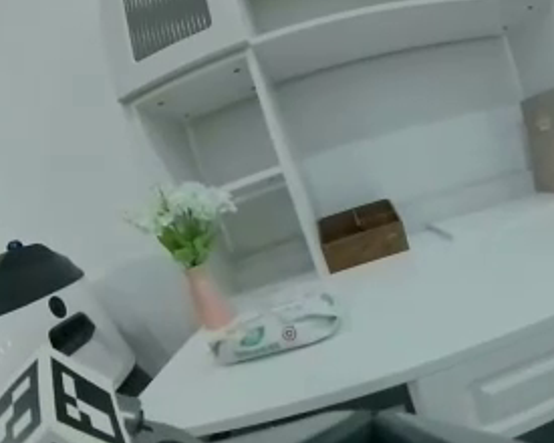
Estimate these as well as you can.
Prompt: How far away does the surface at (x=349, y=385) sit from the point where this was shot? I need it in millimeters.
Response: The surface at (x=349, y=385) sits about 257 mm away.

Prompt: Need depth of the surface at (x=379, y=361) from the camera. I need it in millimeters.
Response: The surface at (x=379, y=361) sits about 274 mm away.

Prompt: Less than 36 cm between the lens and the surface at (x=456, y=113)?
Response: nope

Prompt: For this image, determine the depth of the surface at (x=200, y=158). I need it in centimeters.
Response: About 87 cm from the camera.

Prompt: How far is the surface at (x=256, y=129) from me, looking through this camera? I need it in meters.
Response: I'd estimate 0.83 m.

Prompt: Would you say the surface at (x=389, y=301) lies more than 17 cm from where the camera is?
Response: yep

